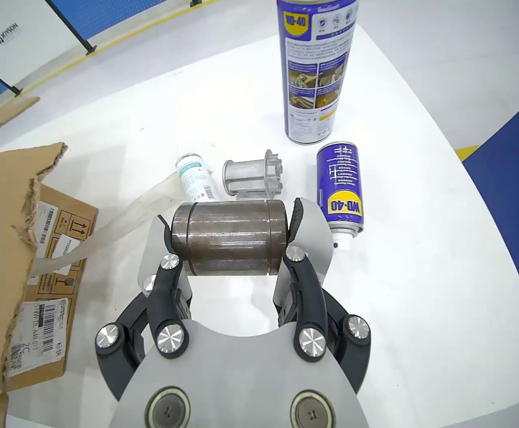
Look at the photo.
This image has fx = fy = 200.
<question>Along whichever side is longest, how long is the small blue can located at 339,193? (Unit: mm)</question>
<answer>110 millimetres.</answer>
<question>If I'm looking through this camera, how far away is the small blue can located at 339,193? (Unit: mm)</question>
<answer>185 millimetres.</answer>
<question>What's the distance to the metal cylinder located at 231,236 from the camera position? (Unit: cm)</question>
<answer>10.8 centimetres.</answer>
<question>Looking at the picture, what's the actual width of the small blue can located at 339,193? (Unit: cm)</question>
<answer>4.2 centimetres.</answer>
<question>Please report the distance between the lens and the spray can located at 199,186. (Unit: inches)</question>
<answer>9.6 inches.</answer>
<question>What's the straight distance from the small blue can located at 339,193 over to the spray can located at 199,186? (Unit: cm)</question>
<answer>16.0 centimetres.</answer>
